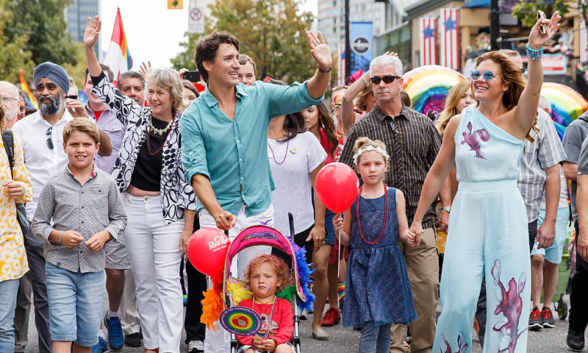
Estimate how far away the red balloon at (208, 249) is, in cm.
507.8
